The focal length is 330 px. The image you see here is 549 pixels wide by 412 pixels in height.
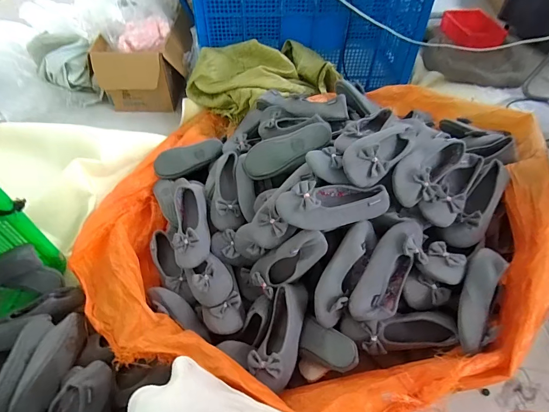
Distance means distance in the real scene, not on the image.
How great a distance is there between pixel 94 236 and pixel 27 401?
0.426 m

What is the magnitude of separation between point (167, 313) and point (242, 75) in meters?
0.944

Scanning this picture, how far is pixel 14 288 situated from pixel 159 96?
95.2 centimetres

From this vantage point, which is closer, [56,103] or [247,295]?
[247,295]

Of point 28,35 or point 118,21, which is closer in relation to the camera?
point 118,21

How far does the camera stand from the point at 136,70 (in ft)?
4.652

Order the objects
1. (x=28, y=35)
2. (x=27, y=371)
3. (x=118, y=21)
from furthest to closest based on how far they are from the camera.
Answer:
(x=28, y=35), (x=118, y=21), (x=27, y=371)

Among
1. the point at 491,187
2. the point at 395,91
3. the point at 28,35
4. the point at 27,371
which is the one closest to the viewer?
the point at 27,371

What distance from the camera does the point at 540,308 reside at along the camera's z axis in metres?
0.598

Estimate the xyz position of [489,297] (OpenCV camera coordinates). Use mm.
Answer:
(420, 180, 650)

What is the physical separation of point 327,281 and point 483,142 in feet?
2.159

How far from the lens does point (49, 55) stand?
1525mm

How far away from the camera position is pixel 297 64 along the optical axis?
1.395m

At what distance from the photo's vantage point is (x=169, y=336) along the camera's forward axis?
2.273 ft

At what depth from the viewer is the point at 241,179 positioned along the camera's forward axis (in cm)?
91.1

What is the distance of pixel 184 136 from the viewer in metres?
1.290

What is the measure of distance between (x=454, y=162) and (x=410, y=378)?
0.507 m

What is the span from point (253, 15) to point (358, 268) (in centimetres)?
120.1

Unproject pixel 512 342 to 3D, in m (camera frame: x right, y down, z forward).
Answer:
(0.430, 0.247, 0.601)

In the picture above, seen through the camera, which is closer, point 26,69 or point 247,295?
point 247,295

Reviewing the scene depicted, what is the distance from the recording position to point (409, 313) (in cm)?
71.5

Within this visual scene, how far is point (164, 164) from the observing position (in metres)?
1.097

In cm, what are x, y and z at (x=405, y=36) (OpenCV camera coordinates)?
(59.4, -77.0, 151.3)
